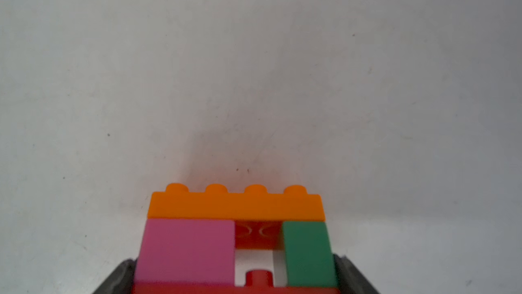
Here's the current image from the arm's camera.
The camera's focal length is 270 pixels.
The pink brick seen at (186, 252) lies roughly 2.4 centimeters from the fingertips.
